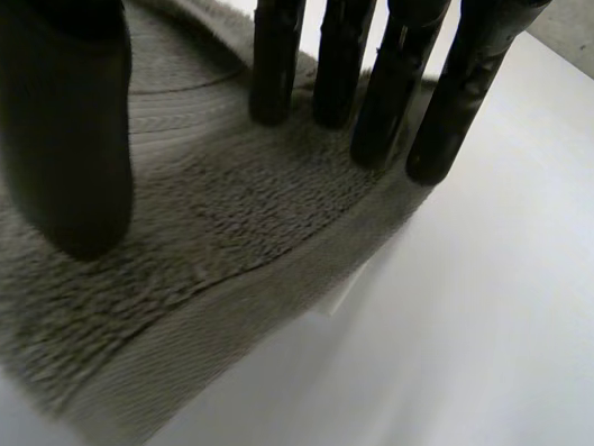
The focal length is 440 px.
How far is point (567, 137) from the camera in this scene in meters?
0.385

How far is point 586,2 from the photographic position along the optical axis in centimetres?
46.9

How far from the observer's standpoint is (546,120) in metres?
0.390

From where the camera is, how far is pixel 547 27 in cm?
49.6

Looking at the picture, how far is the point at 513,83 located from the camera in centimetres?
41.1
